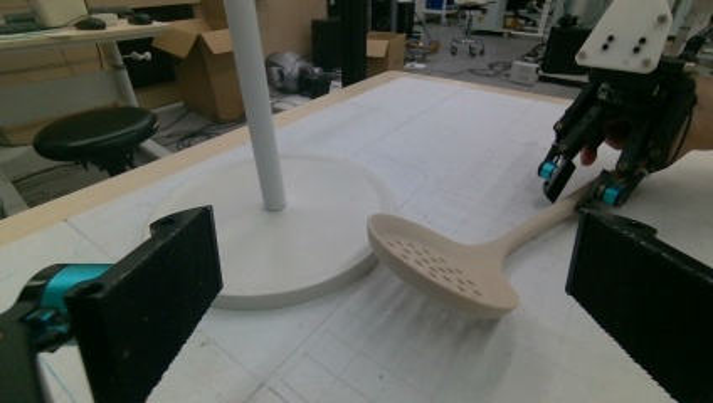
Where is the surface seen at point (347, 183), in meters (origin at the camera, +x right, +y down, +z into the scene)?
(-0.009, -0.017, 0.354)

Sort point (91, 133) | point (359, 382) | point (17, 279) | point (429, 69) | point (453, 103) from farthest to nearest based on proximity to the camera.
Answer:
point (429, 69), point (91, 133), point (453, 103), point (17, 279), point (359, 382)

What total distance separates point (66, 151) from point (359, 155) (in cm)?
93.2

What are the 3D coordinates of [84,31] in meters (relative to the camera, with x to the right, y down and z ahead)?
(-0.922, -0.579, 1.227)

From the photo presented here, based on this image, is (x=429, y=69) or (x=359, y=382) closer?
(x=359, y=382)

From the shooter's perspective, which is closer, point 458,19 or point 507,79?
point 507,79

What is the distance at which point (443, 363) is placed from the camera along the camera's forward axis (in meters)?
0.206

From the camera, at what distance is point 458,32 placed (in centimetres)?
410.0

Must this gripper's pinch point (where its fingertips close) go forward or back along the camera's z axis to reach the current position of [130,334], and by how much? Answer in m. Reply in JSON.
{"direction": "back", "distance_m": 0.054}

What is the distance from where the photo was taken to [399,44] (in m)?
2.628

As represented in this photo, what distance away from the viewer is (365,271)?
26.6cm

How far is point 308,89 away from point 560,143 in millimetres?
2293

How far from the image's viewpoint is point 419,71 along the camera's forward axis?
305.4 cm

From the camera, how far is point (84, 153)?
3.173ft

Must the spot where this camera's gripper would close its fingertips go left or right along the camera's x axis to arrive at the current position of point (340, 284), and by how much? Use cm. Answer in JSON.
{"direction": "left", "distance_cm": 2.1}

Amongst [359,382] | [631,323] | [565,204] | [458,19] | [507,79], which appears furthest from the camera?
[458,19]

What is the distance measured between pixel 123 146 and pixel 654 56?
114.6 centimetres

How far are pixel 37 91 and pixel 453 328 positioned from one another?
1.937m

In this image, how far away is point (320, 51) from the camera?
2.862 m

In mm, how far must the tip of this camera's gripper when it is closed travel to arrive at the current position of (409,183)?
265

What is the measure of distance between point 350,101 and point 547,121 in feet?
0.975

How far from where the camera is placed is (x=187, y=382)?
7.72 inches

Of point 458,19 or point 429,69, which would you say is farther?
point 458,19

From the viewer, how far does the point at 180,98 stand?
2.513 m

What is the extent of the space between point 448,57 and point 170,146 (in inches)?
102.36

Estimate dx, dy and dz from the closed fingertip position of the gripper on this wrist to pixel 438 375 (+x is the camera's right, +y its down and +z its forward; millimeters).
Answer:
(35, 88, 87)

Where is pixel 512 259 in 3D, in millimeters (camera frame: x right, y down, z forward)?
(119, 44, 279)
